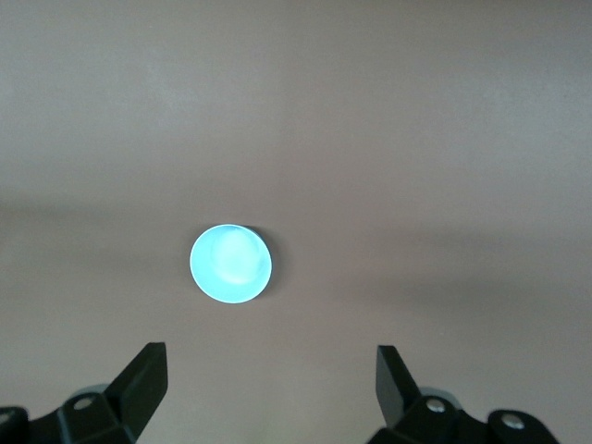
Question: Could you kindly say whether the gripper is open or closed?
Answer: The gripper is open, with its two fingers spread apart.

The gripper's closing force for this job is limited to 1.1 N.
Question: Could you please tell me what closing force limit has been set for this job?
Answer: 1.1 N

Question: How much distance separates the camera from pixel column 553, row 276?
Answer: Seen from the camera, pixel column 553, row 276 lies at a depth of 0.535 m.

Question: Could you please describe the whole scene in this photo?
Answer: A round, light blue container that looks like a cup or small bowl sits on a plain greyish surface. Two black gripper fingers with visible screws reach in from the bottom left and bottom right corners. Nothing else stands on the surface.

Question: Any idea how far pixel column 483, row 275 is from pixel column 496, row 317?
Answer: The direct distance between pixel column 483, row 275 and pixel column 496, row 317 works out to 0.074 m.

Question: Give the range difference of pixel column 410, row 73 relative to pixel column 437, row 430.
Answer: The difference in camera distance, pixel column 410, row 73 minus pixel column 437, row 430, is 0.394 m.

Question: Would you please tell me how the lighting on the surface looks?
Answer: Dim and uneven, with soft shadows

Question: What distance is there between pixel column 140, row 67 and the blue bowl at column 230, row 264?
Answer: Straight-line distance, pixel column 140, row 67 to the blue bowl at column 230, row 264: 0.314 m.

